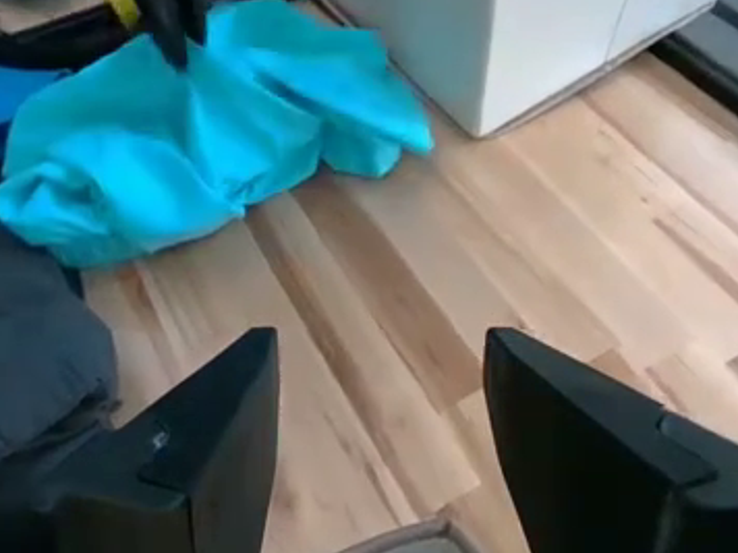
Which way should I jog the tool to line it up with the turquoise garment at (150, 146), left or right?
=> Left.
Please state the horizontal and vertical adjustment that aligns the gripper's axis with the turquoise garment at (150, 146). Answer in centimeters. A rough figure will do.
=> 14 cm to the left, 5 cm down.
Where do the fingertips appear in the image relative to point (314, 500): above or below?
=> Above.
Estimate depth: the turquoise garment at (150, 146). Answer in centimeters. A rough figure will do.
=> 49 cm.
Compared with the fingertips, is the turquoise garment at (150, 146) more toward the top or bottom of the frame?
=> Top.
